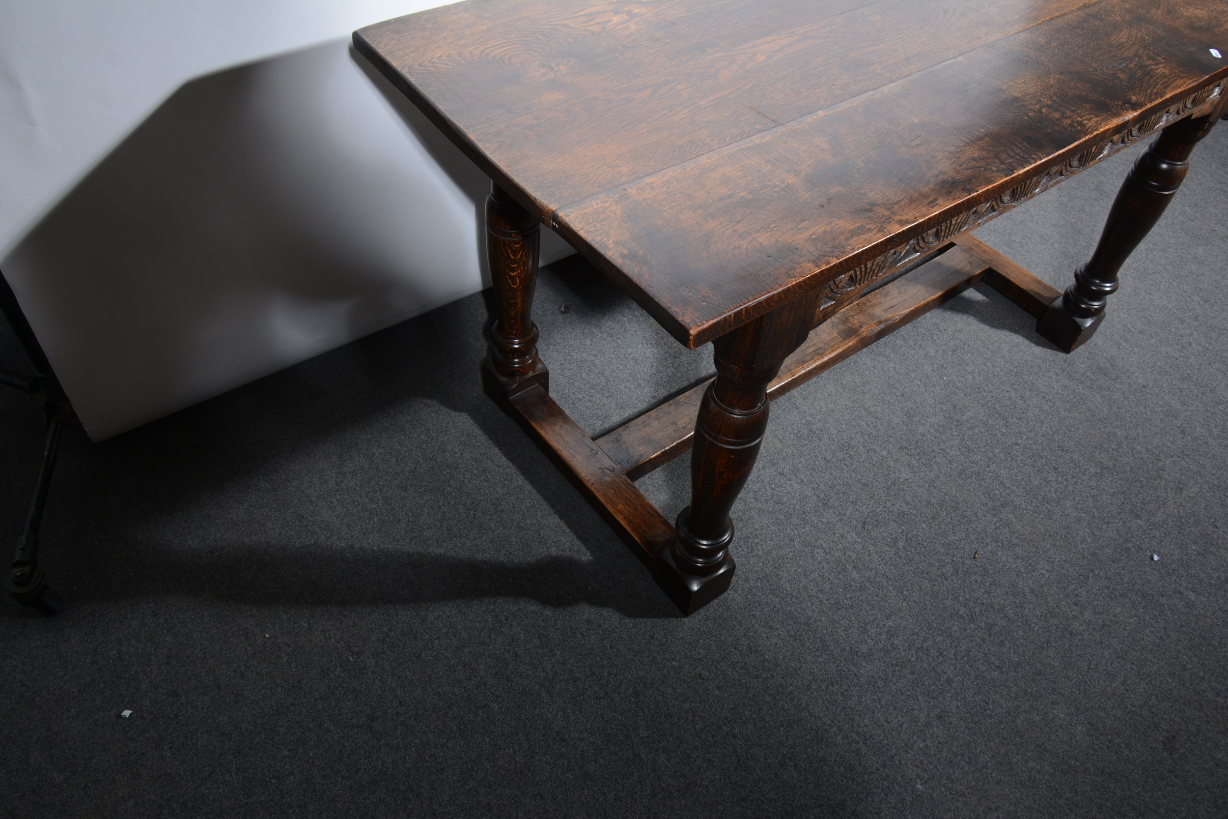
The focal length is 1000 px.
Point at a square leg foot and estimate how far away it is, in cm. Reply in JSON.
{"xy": [690, 584], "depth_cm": 190.7}
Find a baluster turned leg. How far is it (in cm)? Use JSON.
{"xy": [730, 448], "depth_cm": 166.6}
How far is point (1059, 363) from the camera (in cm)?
256.3
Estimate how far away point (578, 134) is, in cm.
160.6
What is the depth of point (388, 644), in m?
1.914
